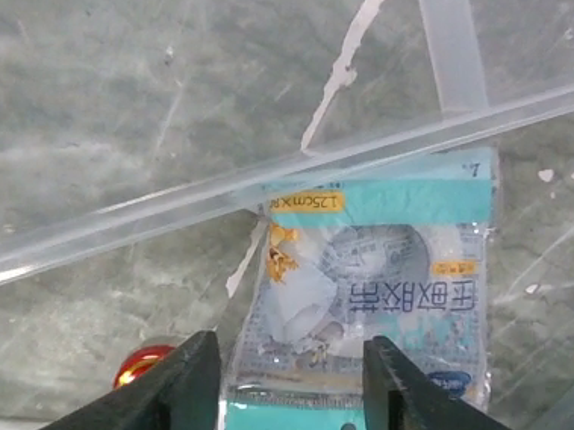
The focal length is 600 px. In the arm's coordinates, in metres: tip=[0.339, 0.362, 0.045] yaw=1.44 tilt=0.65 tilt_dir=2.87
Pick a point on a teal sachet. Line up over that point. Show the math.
Teal sachet: at (364, 300)
Where the gripper would land: (297, 322)
Error right in the picture ≈ 0.018 m
Error up in the picture ≈ 0.006 m
Picture right, in the arm's axes = (cos(yaw), sin(yaw)) = (cos(1.44), sin(1.44)) = (0.130, 0.991)
Picture up, in the arm's axes = (-sin(yaw), cos(yaw)) = (-0.991, 0.130)
Move = error right * picture right + error up * picture up = 0.018 * (0.130, 0.991) + 0.006 * (-0.991, 0.130) = (-0.004, 0.019) m
Goal = tip + move = (0.339, 0.362) + (-0.004, 0.019) = (0.335, 0.381) m
Length of the move = sqrt((-0.004)^2 + 0.019^2) = 0.019 m
Already lined up (within 0.02 m)? 0.019 < 0.02, so yes
